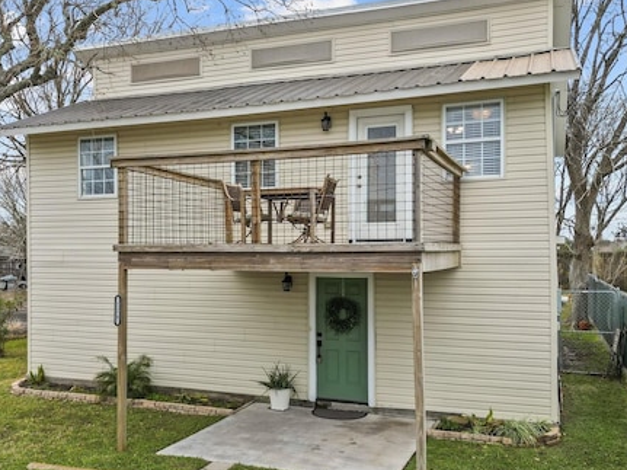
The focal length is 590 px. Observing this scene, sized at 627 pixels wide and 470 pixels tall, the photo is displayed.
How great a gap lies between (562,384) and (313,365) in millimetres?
4571

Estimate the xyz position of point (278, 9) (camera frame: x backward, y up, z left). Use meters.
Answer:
(-9.35, 3.55, 0.56)

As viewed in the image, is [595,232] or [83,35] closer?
[83,35]

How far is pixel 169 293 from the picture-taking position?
366 inches

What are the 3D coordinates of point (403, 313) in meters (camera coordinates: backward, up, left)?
(-8.22, -1.09, -1.23)

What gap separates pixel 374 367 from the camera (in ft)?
27.4

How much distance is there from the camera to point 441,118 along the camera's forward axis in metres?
8.08

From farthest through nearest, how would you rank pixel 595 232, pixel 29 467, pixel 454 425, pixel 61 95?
pixel 595 232, pixel 61 95, pixel 454 425, pixel 29 467

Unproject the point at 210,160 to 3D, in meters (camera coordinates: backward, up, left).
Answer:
(-6.40, 0.81, 1.14)

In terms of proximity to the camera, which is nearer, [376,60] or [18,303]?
[376,60]

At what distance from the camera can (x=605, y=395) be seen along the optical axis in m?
9.65

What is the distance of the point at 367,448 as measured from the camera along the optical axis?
6.76 metres

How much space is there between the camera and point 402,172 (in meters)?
7.85

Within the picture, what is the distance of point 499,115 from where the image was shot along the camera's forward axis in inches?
306

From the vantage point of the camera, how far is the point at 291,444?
6877 mm

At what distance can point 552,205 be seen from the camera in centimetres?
755

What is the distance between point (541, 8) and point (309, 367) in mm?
6081

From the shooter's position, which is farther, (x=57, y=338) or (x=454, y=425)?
(x=57, y=338)

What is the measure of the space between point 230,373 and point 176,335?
108 centimetres

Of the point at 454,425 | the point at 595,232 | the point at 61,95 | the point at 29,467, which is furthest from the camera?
the point at 595,232

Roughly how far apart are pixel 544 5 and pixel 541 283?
398 cm

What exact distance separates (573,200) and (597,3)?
251 inches

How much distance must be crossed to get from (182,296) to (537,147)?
5532 millimetres
